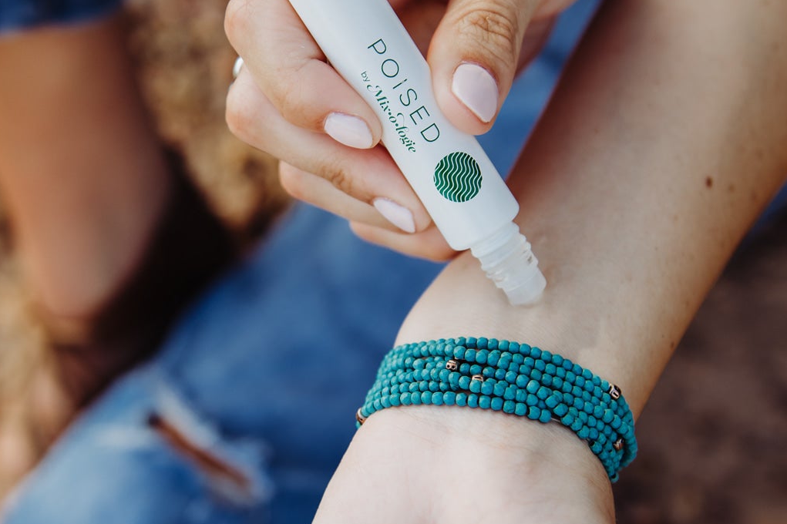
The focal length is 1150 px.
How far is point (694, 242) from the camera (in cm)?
30.1
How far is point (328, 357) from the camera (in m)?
0.450
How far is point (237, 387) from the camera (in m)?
0.452
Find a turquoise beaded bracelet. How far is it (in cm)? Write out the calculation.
Pixel: (509, 391)
Edge pixels: (383, 359), (630, 419)
Span in pixels = sqrt((630 - 383)^2 + (419 - 359)^2) = 254 px
True span ≈ 6.1 cm
Distance from the camera = focal length * true span / span in pixels = 1150 * 6.1 / 254 = 27.6 cm
